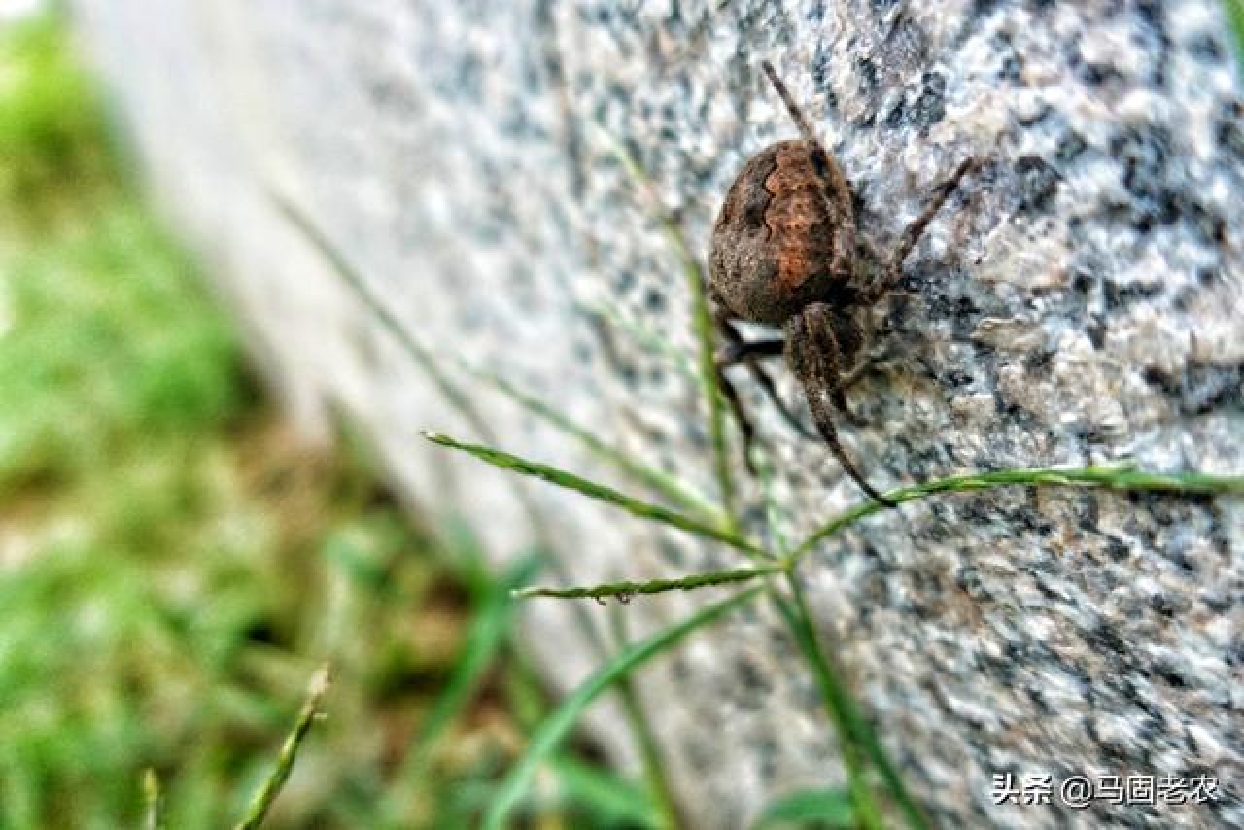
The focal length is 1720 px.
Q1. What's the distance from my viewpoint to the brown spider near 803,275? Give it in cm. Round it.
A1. 14

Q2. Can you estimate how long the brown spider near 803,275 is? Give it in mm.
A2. 35

